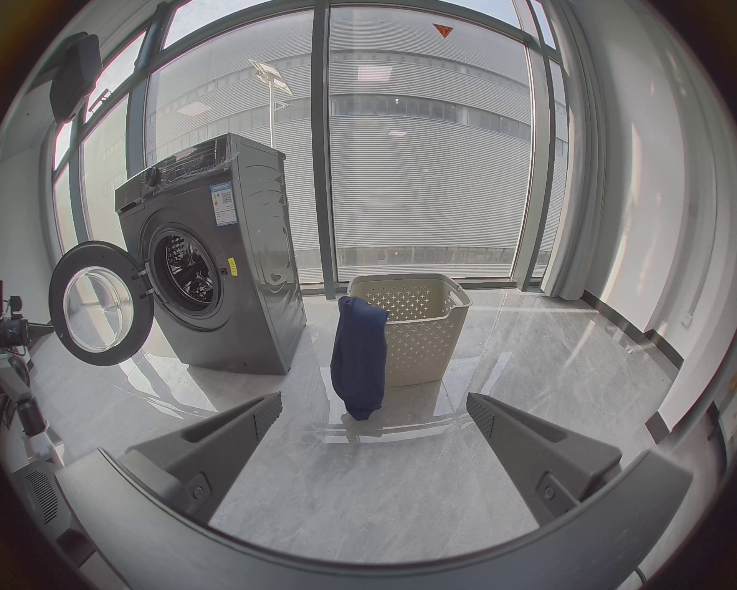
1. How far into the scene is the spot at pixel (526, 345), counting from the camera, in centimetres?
84.3 cm
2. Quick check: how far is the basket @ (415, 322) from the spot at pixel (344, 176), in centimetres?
98.6 cm
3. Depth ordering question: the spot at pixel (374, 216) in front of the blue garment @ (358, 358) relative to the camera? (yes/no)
no
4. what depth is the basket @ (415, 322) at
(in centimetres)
54.5 cm
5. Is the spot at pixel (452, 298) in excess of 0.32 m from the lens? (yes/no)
yes
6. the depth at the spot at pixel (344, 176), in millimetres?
1078 mm
